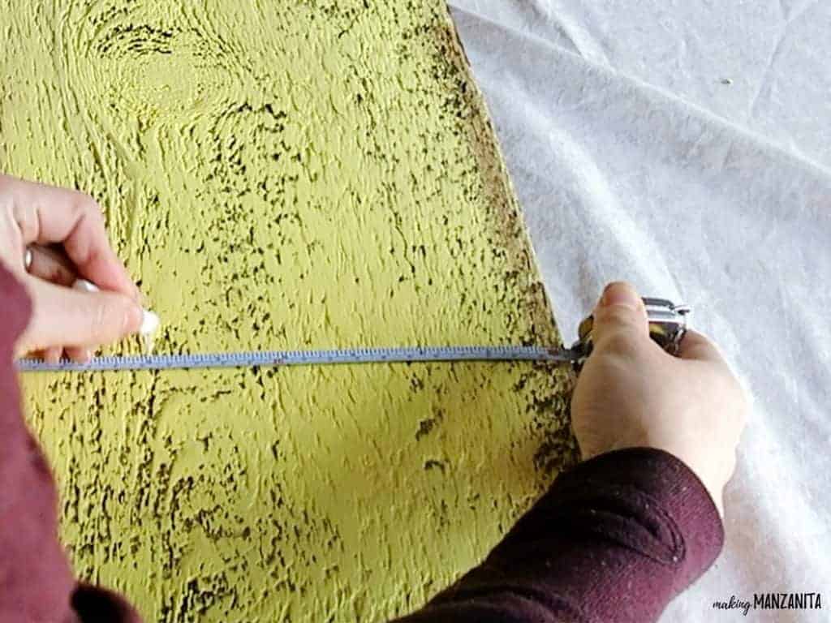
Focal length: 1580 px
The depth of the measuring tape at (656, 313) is 88.1 centimetres.
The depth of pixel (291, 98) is 90.7 centimetres.
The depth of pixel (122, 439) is 78.3 centimetres.
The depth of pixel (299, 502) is 77.9 centimetres.
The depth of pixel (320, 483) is 78.6 centimetres.
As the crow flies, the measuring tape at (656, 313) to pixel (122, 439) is 30.2 centimetres.
